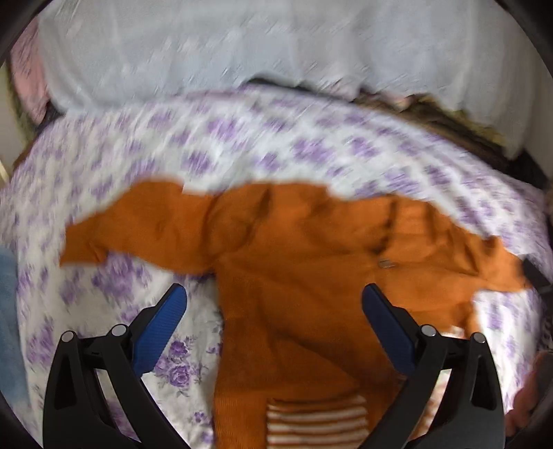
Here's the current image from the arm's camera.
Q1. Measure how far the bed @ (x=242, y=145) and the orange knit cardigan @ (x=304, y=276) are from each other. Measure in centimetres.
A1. 23.9 cm

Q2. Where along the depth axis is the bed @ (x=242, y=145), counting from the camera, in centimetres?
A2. 32.5 cm

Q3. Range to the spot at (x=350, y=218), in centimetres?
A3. 24.0 cm

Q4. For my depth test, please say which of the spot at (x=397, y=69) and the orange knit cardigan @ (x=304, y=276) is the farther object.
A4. The spot at (x=397, y=69)

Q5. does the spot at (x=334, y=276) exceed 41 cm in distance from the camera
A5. No

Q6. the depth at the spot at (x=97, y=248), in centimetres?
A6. 16.2 cm

